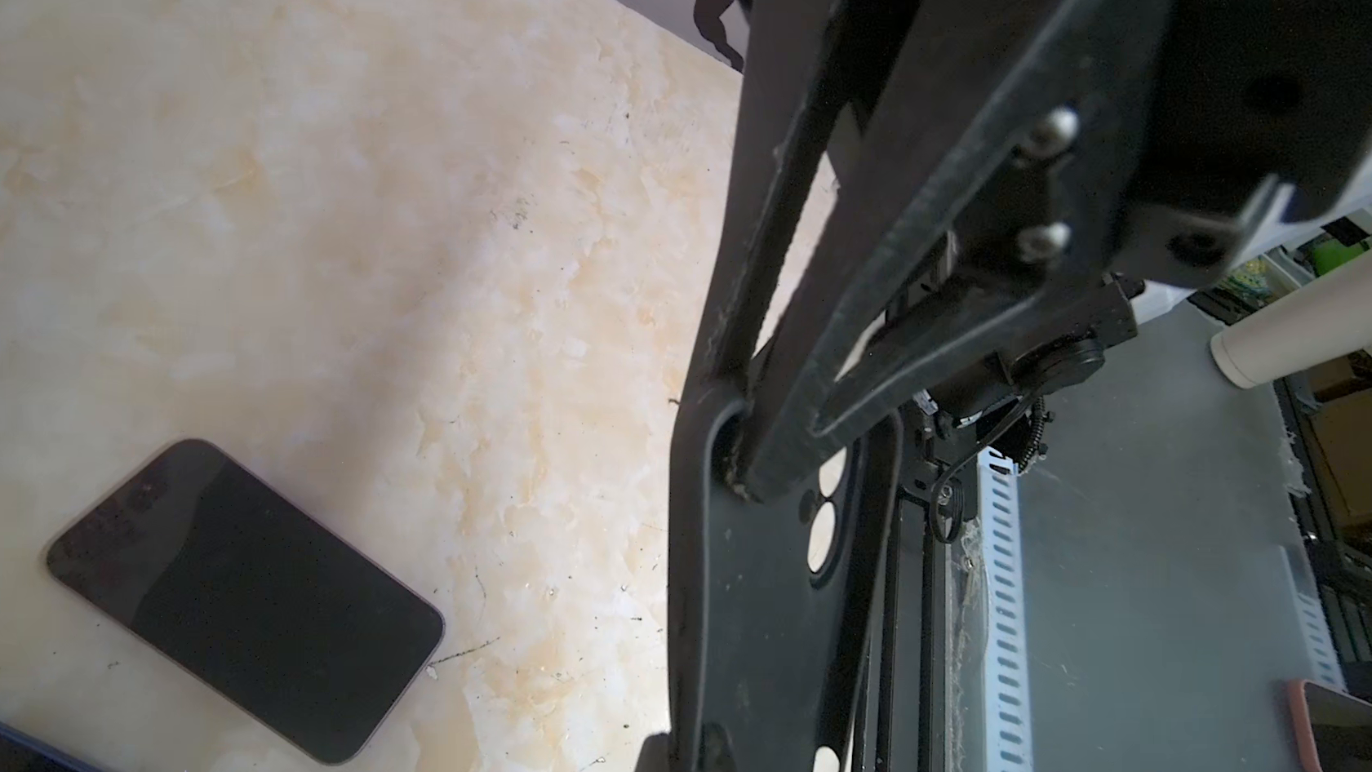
Input: Give me a length estimate for the dark phone seen at (205, 563).
Output: 14.6 centimeters
